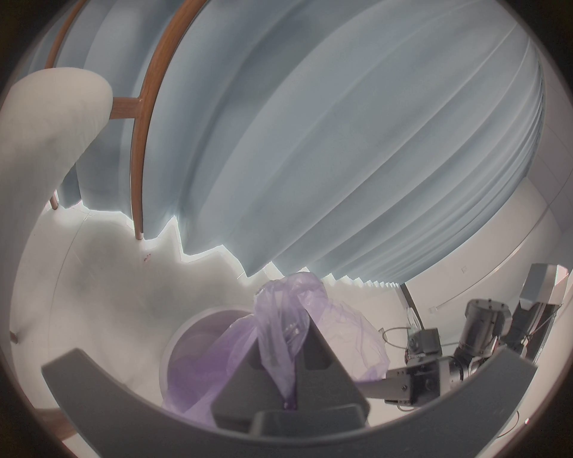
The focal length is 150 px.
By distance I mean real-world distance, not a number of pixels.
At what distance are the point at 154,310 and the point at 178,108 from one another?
448 mm

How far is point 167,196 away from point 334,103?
1.407ft

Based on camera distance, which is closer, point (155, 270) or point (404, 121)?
point (404, 121)

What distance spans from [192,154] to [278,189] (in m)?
0.218

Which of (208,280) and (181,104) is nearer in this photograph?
(181,104)

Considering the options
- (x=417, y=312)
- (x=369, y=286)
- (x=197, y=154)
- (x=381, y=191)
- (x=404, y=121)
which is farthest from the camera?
(x=417, y=312)

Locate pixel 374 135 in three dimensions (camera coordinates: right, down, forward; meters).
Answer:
(0.170, -0.181, 0.245)

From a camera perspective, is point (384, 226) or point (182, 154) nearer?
point (182, 154)

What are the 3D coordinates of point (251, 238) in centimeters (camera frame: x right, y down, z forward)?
(-10.7, 2.6, 47.4)

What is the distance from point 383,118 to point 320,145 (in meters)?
0.140

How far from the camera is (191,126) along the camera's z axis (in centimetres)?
21.7

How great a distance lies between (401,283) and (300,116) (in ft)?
7.978

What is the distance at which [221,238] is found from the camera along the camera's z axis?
48.2 centimetres

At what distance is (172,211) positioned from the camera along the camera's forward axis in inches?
16.52

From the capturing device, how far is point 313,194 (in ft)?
1.125

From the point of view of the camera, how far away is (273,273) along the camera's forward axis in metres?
0.642

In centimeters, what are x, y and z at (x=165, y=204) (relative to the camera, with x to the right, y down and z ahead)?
(-31.0, -6.6, 33.6)

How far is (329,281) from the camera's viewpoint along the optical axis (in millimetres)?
888

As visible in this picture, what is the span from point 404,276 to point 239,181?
1.934 metres

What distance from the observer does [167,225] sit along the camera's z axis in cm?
45.1

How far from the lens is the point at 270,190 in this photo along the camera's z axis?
0.384 metres

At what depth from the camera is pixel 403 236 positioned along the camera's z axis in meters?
0.632

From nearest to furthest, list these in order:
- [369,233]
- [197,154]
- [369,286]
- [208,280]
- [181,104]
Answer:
[181,104] < [197,154] < [208,280] < [369,233] < [369,286]
